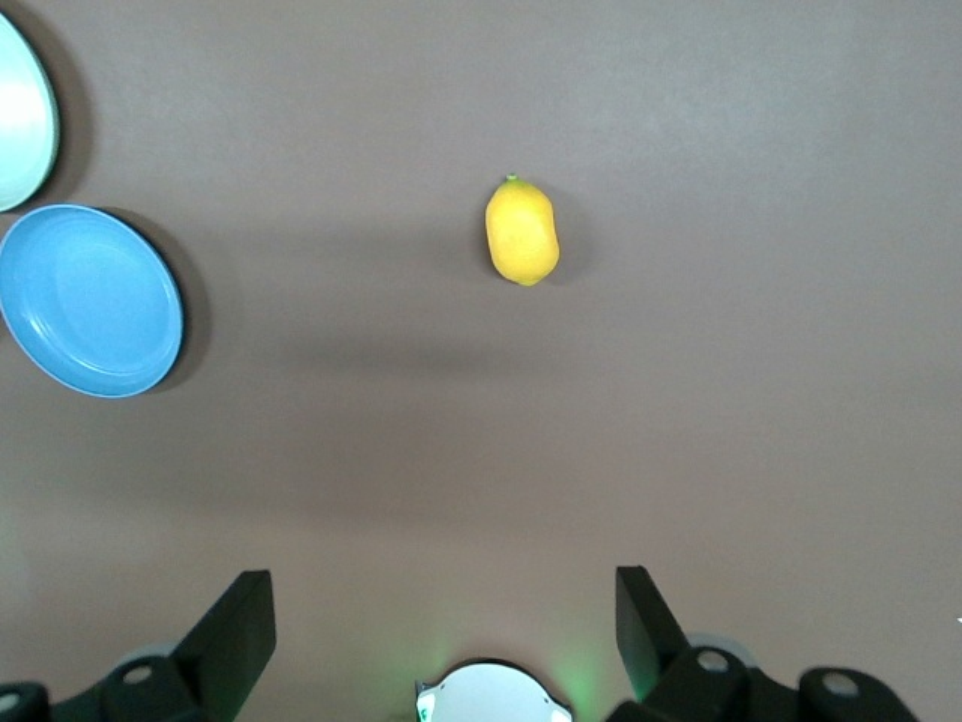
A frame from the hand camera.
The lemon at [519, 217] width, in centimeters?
5.4 centimeters, roughly.
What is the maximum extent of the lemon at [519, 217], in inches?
Around 3.6 inches long.
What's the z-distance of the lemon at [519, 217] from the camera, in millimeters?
I'd say 459 millimeters.
